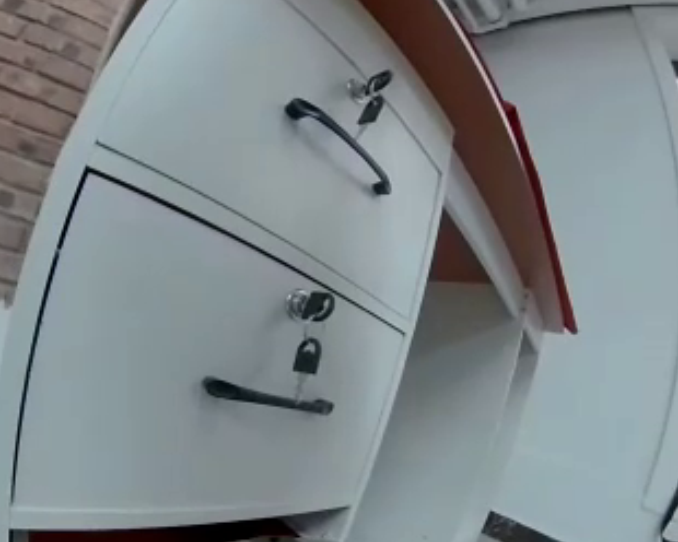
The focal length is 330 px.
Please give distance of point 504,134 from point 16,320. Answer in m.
0.493 metres
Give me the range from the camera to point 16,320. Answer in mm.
101 millimetres
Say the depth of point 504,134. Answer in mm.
410 millimetres
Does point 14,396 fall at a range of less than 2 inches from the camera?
No
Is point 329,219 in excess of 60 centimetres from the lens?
No
